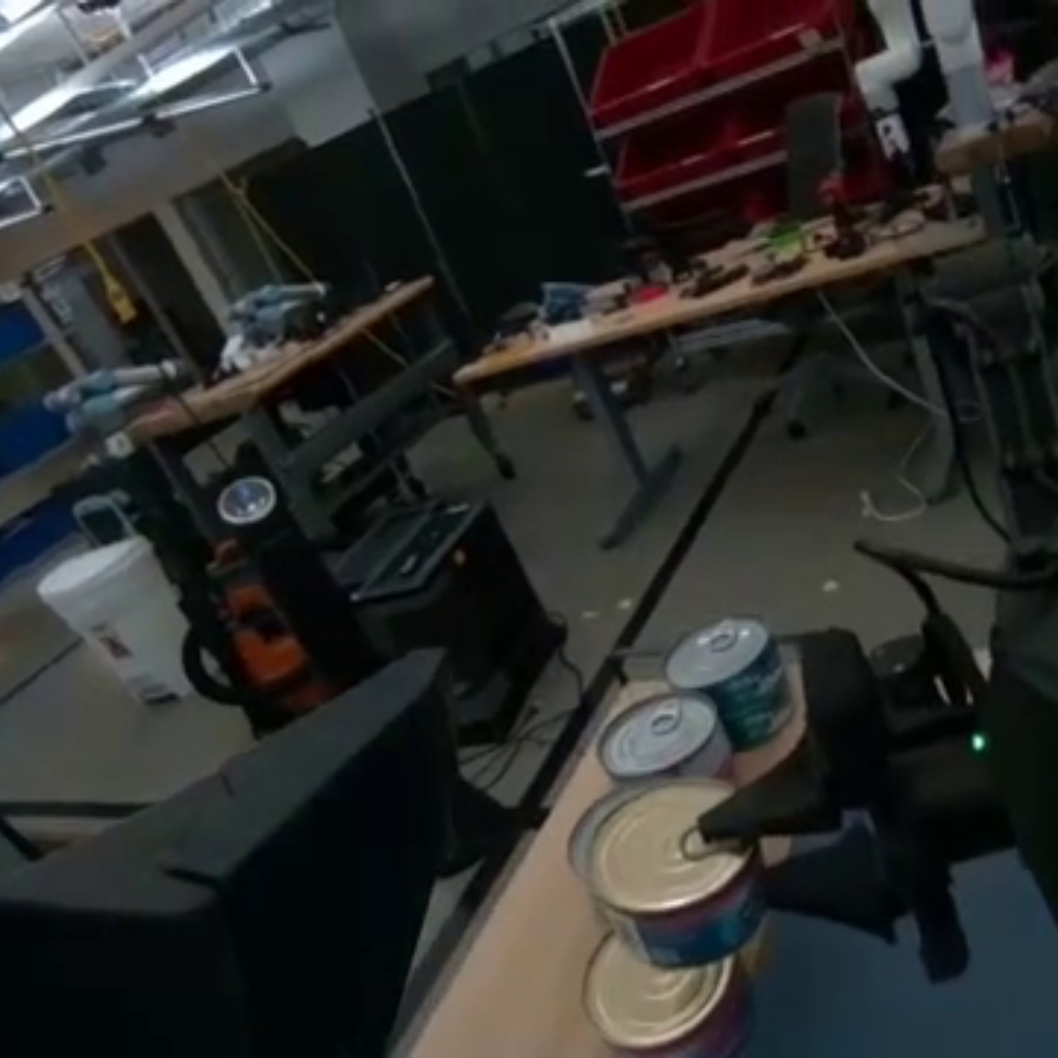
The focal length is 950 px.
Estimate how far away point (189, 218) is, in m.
5.300
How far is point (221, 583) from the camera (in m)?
3.002
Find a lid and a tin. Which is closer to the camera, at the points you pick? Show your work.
Lid: at (650, 1003), depth: about 47.7 cm
Tin: at (721, 662), depth: about 67.5 cm
Depths: 47.7 < 67.5
Answer: lid
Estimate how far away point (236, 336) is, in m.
4.052
